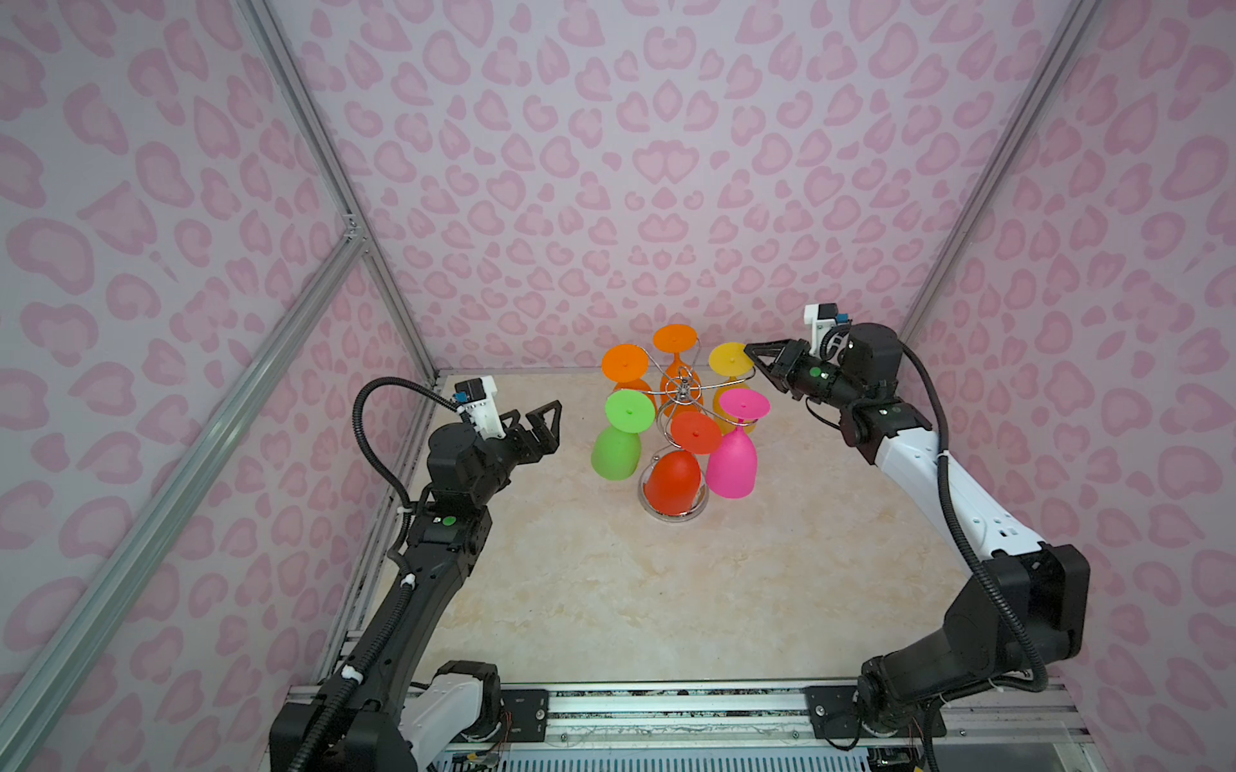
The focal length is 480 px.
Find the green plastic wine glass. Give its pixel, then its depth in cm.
(629, 413), 71.2 cm
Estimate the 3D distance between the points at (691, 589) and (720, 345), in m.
0.443
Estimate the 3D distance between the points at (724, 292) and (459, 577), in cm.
82.1
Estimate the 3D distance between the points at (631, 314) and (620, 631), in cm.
68.1
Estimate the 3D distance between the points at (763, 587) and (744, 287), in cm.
63.7
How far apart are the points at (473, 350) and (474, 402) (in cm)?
60.6
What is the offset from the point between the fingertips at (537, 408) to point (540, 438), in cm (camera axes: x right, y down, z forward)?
2.1, 4.4, -8.3
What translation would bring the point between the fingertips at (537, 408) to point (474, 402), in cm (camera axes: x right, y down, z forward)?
-6.2, -0.7, -11.8
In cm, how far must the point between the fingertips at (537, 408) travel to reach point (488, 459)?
14.5
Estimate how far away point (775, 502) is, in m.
0.990
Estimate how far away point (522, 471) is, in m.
1.035
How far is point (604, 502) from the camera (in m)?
0.995
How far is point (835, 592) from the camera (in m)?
0.873
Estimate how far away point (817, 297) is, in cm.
111.1
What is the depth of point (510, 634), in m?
0.831
